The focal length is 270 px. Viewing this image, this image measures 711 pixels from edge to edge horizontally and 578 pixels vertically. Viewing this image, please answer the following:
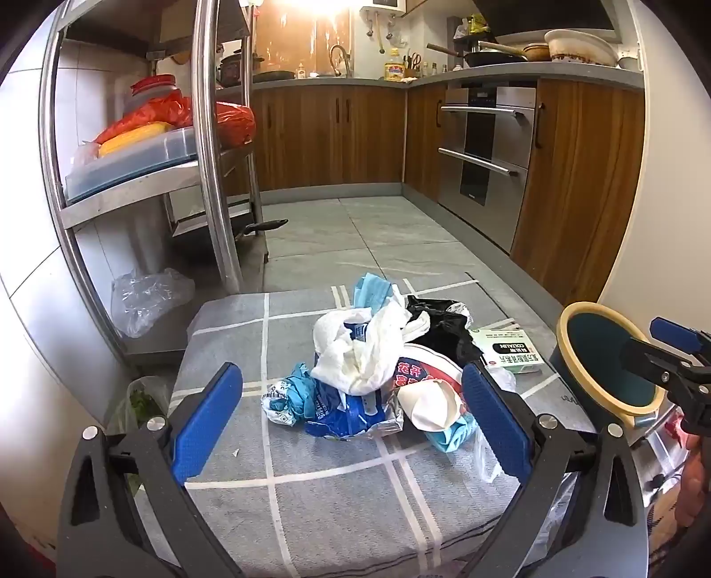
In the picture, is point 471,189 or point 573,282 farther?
point 471,189

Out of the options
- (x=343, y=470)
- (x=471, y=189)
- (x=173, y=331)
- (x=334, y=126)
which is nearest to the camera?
(x=343, y=470)

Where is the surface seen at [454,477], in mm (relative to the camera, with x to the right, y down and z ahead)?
(99, 180, 208)

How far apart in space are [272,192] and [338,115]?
0.623 meters

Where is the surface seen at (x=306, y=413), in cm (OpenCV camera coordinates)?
(-4.7, 12.3, 25.5)

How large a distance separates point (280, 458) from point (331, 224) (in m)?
1.211

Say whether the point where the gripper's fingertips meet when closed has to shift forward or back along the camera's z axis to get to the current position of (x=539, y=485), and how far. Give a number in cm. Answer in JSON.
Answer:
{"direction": "back", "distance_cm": 9.1}

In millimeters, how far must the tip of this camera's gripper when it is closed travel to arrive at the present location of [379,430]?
117

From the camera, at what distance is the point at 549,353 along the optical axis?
61.8cm

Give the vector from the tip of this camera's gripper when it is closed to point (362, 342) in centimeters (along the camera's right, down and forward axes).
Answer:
(1.0, 1.5, 13.7)

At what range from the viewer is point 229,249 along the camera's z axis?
1.348 ft

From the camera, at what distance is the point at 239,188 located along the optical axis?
151.8 centimetres

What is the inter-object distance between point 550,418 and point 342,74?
2.158m

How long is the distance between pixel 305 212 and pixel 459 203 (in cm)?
82.5

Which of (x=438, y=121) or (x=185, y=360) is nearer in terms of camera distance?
(x=185, y=360)

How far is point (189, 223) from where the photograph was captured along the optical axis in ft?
2.631

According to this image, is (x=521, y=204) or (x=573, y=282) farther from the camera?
(x=521, y=204)

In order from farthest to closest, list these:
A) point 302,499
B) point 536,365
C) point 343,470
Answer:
point 536,365 > point 343,470 > point 302,499

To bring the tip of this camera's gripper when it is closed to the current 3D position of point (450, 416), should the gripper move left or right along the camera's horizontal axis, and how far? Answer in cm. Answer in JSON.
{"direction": "right", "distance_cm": 9.1}

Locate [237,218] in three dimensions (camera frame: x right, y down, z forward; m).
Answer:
(-0.361, -0.231, 0.784)

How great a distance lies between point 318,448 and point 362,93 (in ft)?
5.635

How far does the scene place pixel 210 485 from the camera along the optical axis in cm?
19.1

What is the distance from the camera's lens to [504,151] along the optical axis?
0.759 m

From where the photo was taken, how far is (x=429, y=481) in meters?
0.208

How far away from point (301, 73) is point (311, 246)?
4.997ft

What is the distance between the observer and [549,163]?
579 mm

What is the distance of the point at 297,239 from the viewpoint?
1181mm
